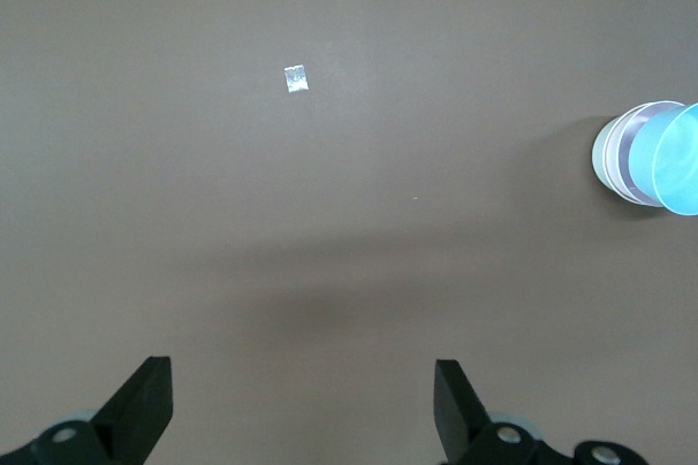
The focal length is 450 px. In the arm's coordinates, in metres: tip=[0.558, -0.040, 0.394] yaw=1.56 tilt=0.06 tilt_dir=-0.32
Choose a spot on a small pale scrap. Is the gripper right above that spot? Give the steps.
Small pale scrap: at (295, 73)
Spot straight below the gripper: (330, 203)
Offset right in the picture: about -0.039 m
Offset up in the picture: about 0.161 m
Picture right, in the arm's axes = (cos(yaw), sin(yaw)) = (cos(1.56), sin(1.56)) = (0.011, 1.000)
Picture up, in the arm's axes = (-sin(yaw), cos(yaw)) = (-1.000, 0.011)
Move = offset right * picture right + offset up * picture up = -0.039 * (0.011, 1.000) + 0.161 * (-1.000, 0.011) = (-0.161, -0.037) m
Target = tip + move = (0.558, -0.040) + (-0.161, -0.037) = (0.397, -0.077) m
Distance to move = sqrt((-0.161)^2 + (-0.037)^2) = 0.165 m
Lined up (within 0.02 m)? 0.165 >= 0.02, so no
